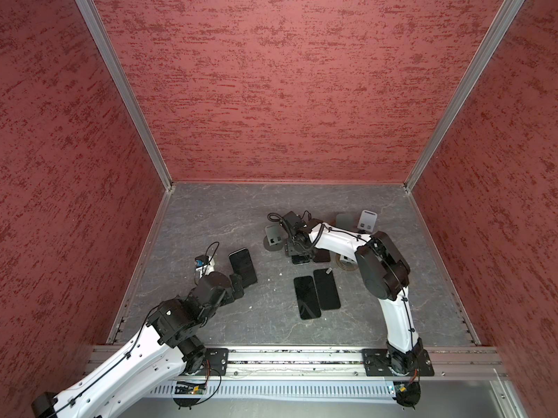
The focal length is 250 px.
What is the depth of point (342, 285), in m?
0.913
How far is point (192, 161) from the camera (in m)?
1.171
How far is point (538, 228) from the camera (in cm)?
65.4
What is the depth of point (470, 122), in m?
0.891
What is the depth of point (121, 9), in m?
0.732
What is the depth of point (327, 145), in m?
1.086
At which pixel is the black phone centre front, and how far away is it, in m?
(326, 286), 0.903 m
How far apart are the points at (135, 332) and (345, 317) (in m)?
0.684
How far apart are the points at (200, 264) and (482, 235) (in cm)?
89.7
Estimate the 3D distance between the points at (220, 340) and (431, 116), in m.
1.120
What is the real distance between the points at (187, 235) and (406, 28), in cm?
104.6
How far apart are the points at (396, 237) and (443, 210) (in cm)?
21.3
